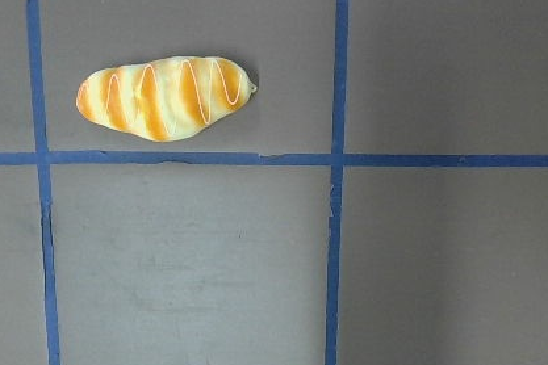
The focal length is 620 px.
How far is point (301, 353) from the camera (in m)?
0.53
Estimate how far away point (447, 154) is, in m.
0.49
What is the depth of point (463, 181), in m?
0.50
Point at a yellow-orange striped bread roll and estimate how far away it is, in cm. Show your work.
Location: (160, 100)
Edges: (83, 115), (253, 84)
Apparent size = √((253 - 83)² + (115 - 84)²) = 173 px
True size ≈ 13.3 cm
Distance = focal length · true size / apparent size = 620 · 13.3 / 173 = 47.7 cm
